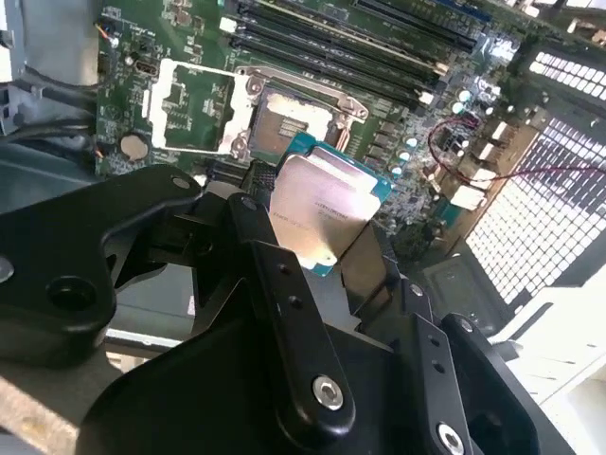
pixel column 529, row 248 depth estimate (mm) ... 247
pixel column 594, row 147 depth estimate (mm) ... 220
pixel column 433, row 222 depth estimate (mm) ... 343
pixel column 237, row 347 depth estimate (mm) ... 71
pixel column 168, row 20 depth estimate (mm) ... 245
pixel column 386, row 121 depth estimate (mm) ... 285
